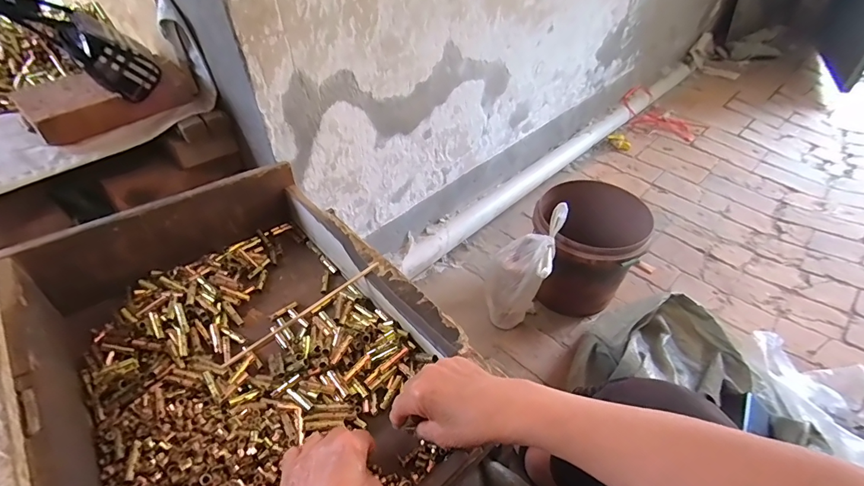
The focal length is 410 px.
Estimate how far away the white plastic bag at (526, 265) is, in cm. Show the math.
Edge pixels: (562, 201), (495, 326)
True size ≈ 32.9 cm
Apparent size = sqrt((562 - 495)^2 + (326 - 201)^2) = 142 px
Depth = focal length * true size / apparent size = 410 * 32.9 / 142 = 95.0 cm
